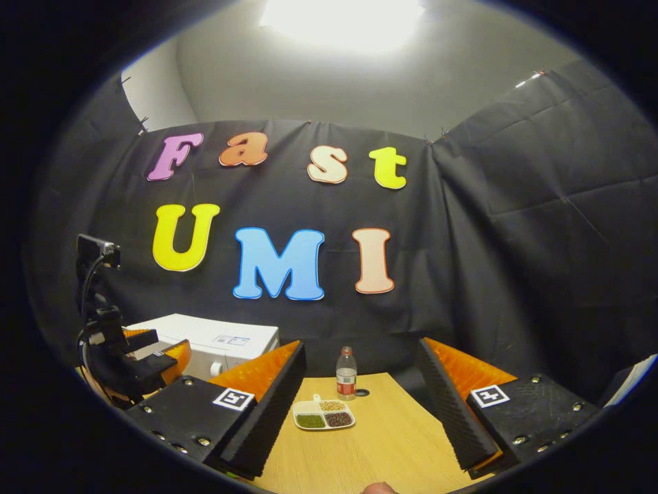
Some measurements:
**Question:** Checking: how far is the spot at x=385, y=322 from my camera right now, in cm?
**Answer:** That's 81.7 cm.

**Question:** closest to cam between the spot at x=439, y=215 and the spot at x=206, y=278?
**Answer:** The closer one is the spot at x=206, y=278.

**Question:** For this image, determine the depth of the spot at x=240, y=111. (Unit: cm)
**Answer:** I'd say 163.8 cm.

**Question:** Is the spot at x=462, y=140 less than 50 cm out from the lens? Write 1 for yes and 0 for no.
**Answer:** 0

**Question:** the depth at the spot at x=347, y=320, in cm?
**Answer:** It's roughly 79.9 cm from the lens.

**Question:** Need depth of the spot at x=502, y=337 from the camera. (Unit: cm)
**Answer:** About 54.4 cm from the camera.

